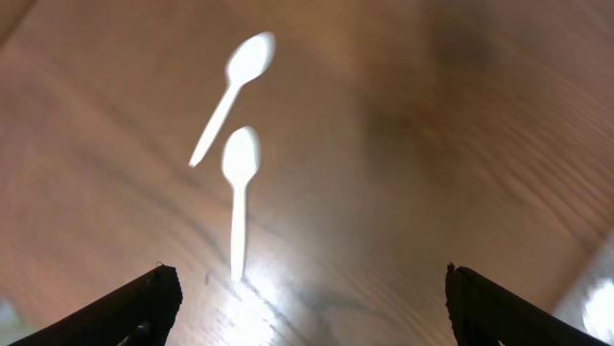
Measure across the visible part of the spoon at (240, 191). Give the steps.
Real size ≈ 17.0 cm
Edges: (240, 129), (240, 279)
Apparent size = 279 - 129 = 150 px
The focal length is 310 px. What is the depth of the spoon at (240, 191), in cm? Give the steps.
Depth = focal length × real size / apparent size = 310 × 17.0 / 150 = 35.1 cm
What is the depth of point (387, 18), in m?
0.354
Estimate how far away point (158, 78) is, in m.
0.371
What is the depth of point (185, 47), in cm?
37.1
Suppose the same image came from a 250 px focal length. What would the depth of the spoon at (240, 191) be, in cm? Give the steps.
Depth = focal length × real size / apparent size = 250 × 17.0 / 150 = 28.3 cm
